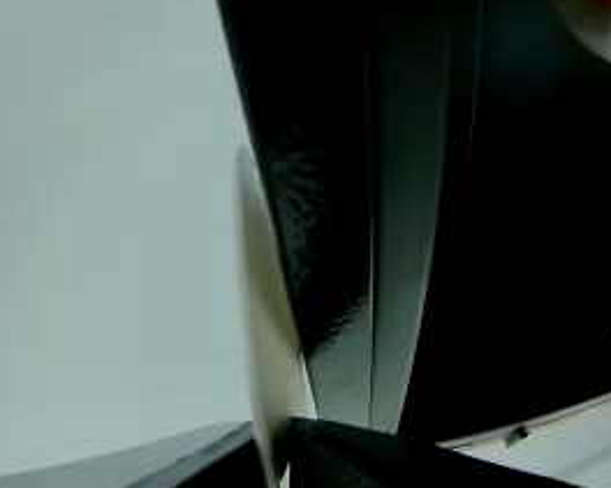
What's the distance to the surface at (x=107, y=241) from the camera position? 685 mm
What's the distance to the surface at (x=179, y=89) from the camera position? 776 mm
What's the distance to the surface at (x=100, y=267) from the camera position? 668 mm
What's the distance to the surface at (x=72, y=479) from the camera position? 469 mm
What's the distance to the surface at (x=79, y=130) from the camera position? 802 mm
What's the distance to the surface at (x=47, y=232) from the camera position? 718 mm
